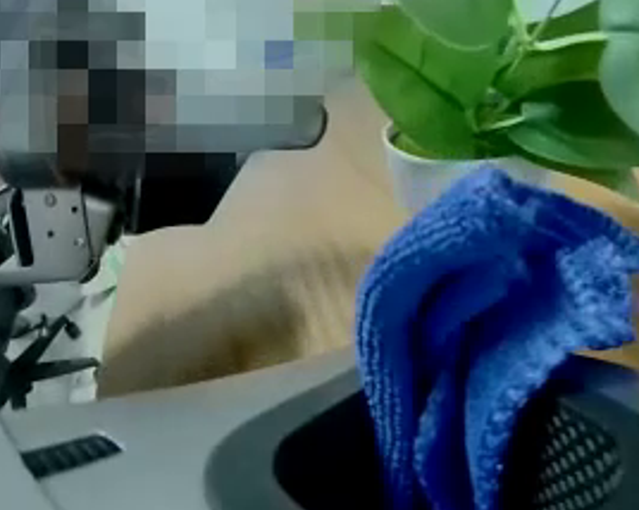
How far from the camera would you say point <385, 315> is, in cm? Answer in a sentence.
Point <385, 315> sits 7.7 centimeters from the camera.
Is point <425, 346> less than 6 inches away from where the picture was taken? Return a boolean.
True
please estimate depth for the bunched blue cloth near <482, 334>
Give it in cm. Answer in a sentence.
From where the picture was taken, the bunched blue cloth near <482, 334> is about 8.0 centimeters away.
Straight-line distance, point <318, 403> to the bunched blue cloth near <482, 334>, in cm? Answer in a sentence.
The real-world distance between point <318, 403> and the bunched blue cloth near <482, 334> is approximately 4.0 centimeters.
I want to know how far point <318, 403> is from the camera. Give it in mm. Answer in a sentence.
In camera coordinates, point <318, 403> has a depth of 79 millimeters.
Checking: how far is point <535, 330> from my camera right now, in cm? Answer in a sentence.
The distance between the lens and point <535, 330> is 6.8 centimeters.
